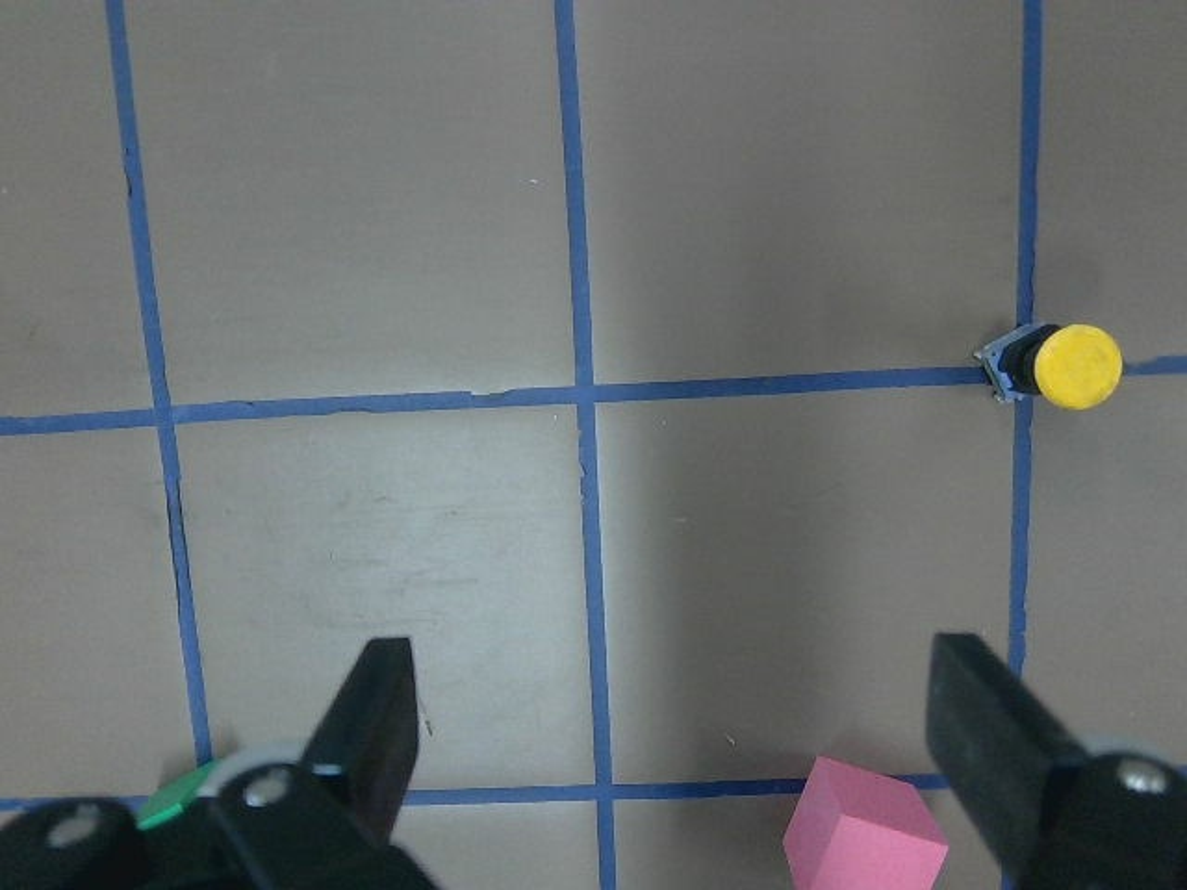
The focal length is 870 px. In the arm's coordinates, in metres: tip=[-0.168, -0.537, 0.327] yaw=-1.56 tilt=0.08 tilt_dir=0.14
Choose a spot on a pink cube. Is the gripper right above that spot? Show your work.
Pink cube: at (863, 833)
Where the gripper would land: (649, 437)
Offset right in the image ~ 0.109 m
Offset up in the image ~ -0.202 m
Image right, in the arm's axes = (cos(yaw), sin(yaw)) = (cos(-1.56), sin(-1.56)) = (0.011, -1.000)
Image up, in the arm's axes = (-sin(yaw), cos(yaw)) = (1.000, 0.011)
Move = offset right * image right + offset up * image up = 0.109 * (0.011, -1.000) + (-0.202) * (1.000, 0.011) = (-0.201, -0.111) m
Target = tip + move = (-0.168, -0.537) + (-0.201, -0.111) = (-0.369, -0.648) m
Length of the move = sqrt((-0.201)**2 + (-0.111)**2) = 0.230 m
Lined up (within 0.02 m)? 0.230 >= 0.02, so no
